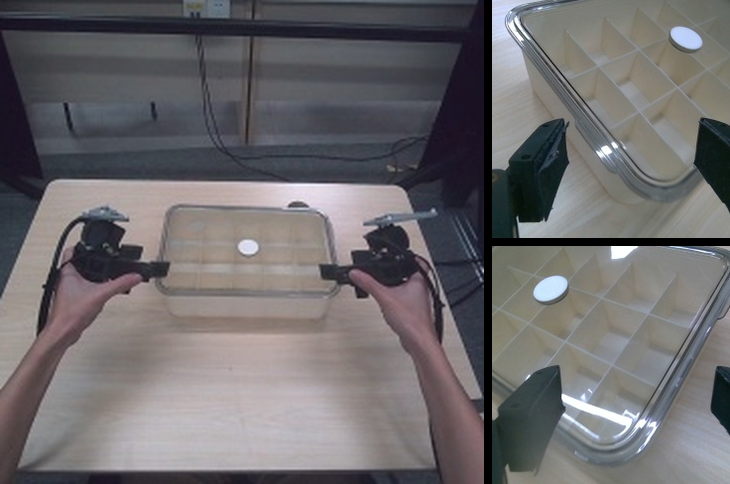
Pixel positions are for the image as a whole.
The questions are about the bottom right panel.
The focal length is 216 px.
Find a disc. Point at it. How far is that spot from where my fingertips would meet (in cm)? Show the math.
Where the fingertips would meet: at (634, 377), depth ≈ 11.2 cm
Disc: at (551, 288), depth ≈ 20.3 cm
Forward = object depth − fingertip depth = 20.3 − 11.2 = 9.1 cm
Right of the fingertips ≈ -7.1 cm
Down from the fingertips ≈ -7.9 cm
Distance = √(forward² + right² + down²) = √(9.1² + (-7.1)² + (-7.9)²) = 14.0 cm
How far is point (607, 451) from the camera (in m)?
0.12
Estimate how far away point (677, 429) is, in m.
0.20
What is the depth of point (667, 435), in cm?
19.6
